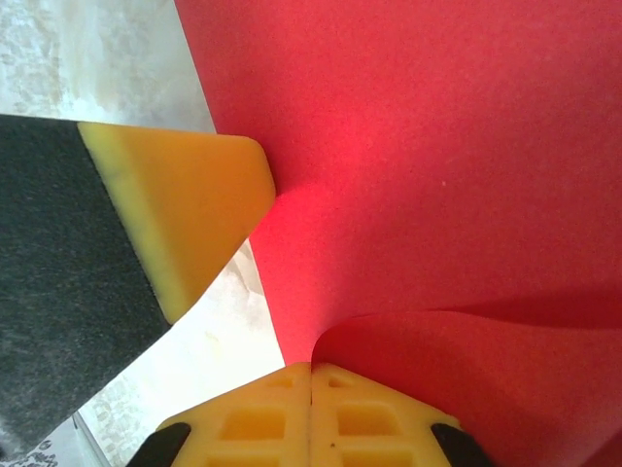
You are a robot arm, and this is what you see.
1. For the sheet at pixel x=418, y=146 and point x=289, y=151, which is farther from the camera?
Point x=289, y=151
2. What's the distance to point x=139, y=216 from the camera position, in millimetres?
51mm
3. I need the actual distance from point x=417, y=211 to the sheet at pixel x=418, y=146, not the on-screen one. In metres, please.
0.011m
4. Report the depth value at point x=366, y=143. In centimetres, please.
6.9cm
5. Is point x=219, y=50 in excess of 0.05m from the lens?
Yes
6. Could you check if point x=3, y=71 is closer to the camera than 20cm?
No
